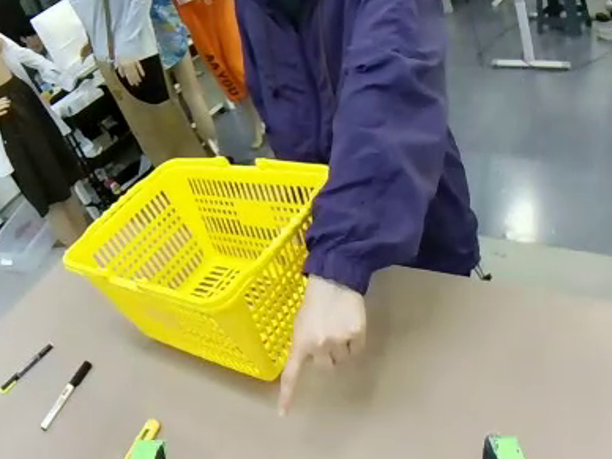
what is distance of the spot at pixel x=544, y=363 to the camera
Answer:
61 centimetres or so.
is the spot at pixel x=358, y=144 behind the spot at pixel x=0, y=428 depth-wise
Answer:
no
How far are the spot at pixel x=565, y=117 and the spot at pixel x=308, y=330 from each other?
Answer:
I'd say 248 centimetres.
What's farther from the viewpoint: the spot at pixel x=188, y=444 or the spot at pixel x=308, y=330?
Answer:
The spot at pixel x=188, y=444 is farther.
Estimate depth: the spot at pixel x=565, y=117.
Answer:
261 centimetres or so.
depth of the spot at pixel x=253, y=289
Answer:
Somewhere near 65 centimetres.
